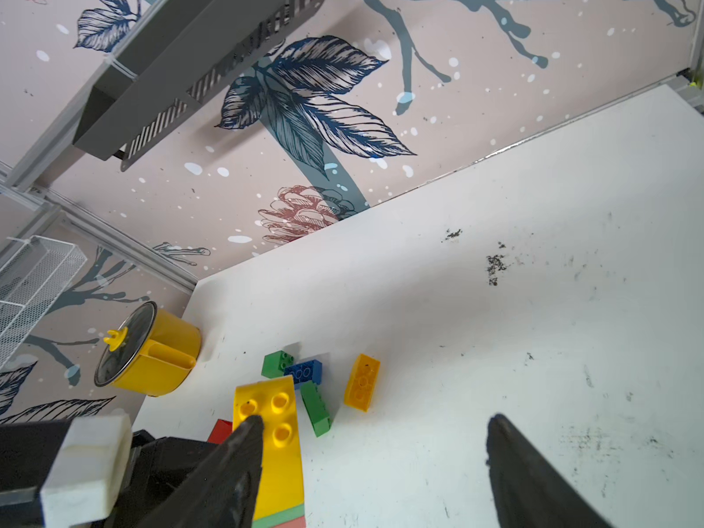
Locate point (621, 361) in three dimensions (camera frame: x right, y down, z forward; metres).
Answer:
(0.268, 0.091, 0.274)

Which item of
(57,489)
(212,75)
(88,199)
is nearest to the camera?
(57,489)

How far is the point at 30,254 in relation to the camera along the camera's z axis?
65.6 centimetres

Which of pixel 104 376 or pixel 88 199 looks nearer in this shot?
pixel 104 376

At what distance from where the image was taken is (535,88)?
0.453 metres

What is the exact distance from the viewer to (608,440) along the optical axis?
25.3 cm

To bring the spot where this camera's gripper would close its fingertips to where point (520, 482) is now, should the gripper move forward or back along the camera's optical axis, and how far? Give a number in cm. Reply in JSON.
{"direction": "back", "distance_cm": 2.4}

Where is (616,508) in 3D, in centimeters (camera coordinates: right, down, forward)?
(22.1, 19.0, 23.1)

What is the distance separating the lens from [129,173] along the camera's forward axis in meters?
0.685

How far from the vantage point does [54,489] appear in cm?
12.6

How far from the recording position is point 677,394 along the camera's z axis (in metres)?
0.241

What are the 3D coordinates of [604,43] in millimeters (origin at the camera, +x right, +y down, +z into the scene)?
(367, -297, 396)

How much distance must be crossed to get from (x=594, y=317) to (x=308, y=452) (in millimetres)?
394

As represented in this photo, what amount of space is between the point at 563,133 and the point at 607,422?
400 millimetres

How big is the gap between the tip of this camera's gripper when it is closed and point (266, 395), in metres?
0.094

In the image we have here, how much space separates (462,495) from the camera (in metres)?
0.297

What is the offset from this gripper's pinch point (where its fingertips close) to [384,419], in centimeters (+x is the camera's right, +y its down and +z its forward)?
(3.6, 13.8, 28.7)

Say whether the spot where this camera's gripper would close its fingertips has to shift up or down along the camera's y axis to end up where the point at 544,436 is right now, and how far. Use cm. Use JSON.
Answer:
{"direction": "down", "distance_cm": 11.0}

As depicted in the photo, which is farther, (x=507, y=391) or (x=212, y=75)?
(x=212, y=75)

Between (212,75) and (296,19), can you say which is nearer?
(296,19)

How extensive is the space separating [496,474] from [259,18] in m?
0.390

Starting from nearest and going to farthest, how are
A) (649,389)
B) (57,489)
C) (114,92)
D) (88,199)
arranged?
(57,489) → (649,389) → (114,92) → (88,199)

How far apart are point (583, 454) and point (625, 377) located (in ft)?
0.264

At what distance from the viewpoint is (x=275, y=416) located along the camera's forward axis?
0.160 meters

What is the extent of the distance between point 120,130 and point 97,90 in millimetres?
141

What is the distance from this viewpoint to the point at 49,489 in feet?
0.410

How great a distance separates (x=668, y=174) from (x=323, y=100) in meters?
0.503
